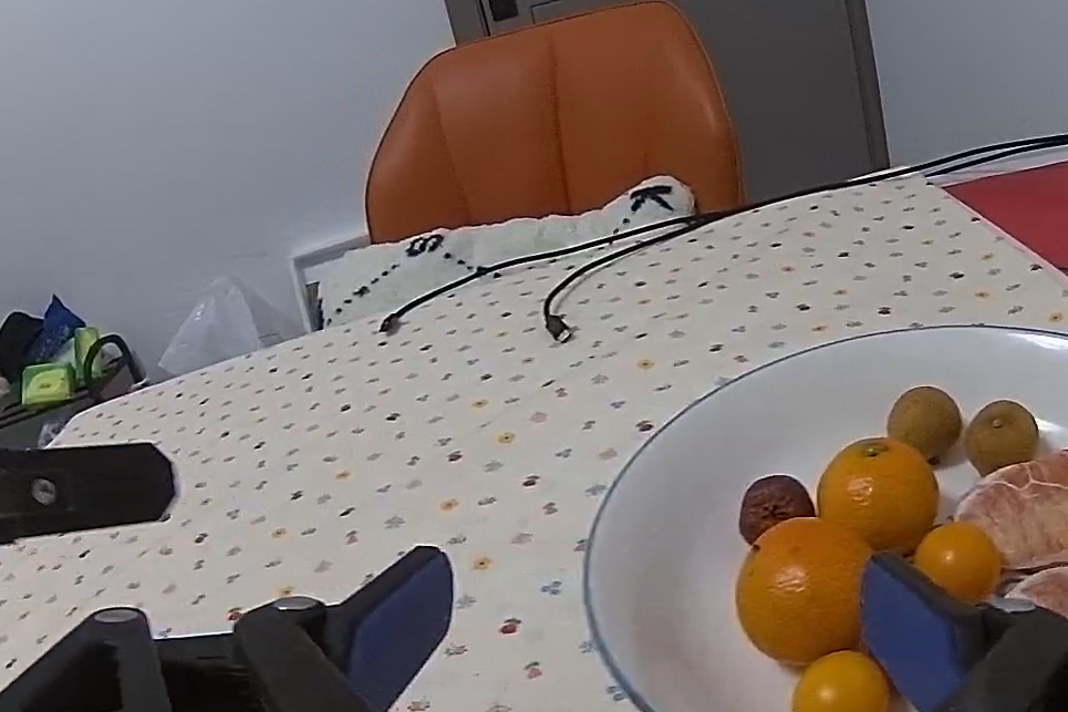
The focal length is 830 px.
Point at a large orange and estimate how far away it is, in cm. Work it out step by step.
Position in the image: (797, 594)
Edge pixels: (790, 662), (811, 518)
Span in the image = sqrt((811 - 790)^2 + (662 - 518)^2) = 146 px
True span ≈ 4.0 cm
Depth = focal length * true span / span in the image = 830 * 4.0 / 146 = 22.7 cm
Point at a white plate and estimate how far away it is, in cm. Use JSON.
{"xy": [662, 554], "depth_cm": 25.5}
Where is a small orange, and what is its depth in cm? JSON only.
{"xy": [878, 489], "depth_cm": 24.2}
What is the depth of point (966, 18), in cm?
129.5
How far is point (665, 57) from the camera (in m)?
0.886
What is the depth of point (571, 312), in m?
0.514
